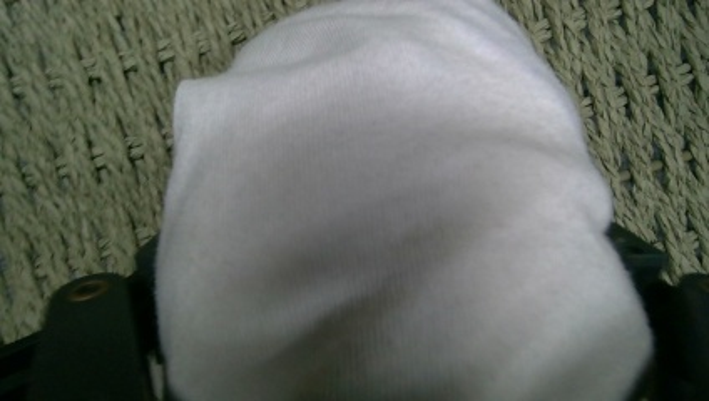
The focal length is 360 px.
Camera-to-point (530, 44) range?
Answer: The estimated depth of point (530, 44) from the camera is 106 millimetres.
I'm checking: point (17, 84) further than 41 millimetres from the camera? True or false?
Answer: True
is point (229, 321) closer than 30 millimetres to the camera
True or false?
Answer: False
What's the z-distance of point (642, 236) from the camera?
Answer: As far as I can tell, point (642, 236) is 111 millimetres from the camera.
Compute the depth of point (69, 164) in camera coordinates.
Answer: Point (69, 164) appears at a camera distance of 98 millimetres.
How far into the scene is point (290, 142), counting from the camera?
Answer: Along the camera's viewing axis, point (290, 142) is 63 millimetres out.
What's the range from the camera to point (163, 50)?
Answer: The range from the camera to point (163, 50) is 99 millimetres.
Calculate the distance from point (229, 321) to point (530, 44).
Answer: Going straight from point (229, 321) to point (530, 44) covers 108 millimetres.
